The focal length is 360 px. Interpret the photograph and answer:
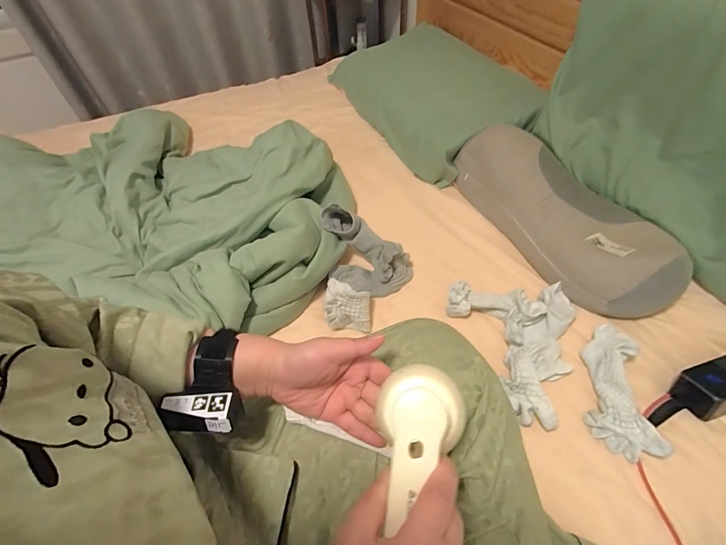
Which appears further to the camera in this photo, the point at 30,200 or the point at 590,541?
the point at 30,200

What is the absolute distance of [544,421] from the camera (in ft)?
1.570

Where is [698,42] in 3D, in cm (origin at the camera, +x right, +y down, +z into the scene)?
(51.7, -35.3, 54.7)

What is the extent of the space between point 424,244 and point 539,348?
315mm

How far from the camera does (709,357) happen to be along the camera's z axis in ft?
1.730

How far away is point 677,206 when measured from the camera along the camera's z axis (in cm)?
58.4

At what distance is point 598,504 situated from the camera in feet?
1.453

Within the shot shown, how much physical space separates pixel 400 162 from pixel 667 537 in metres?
0.818

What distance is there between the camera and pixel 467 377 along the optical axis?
380 millimetres

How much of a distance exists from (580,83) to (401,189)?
41.5 cm

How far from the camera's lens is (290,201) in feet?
2.283

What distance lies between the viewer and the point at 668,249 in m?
0.549

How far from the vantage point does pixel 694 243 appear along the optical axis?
573mm

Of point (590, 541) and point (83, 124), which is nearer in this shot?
point (590, 541)

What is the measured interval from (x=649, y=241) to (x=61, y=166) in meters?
1.260

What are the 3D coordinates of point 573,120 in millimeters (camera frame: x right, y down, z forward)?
(435, -314, 735)

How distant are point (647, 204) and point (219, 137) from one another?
1092 mm

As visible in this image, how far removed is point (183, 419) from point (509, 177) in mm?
679

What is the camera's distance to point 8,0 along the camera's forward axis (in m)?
1.235

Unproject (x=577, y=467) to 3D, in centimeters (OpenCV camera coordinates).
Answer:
(28.3, 25.7, 46.8)

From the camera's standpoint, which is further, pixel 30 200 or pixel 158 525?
pixel 30 200

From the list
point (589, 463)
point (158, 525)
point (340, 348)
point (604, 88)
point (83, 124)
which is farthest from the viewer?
point (83, 124)

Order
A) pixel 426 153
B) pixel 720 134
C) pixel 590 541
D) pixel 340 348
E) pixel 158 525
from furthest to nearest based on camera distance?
pixel 426 153 > pixel 720 134 > pixel 590 541 > pixel 340 348 > pixel 158 525
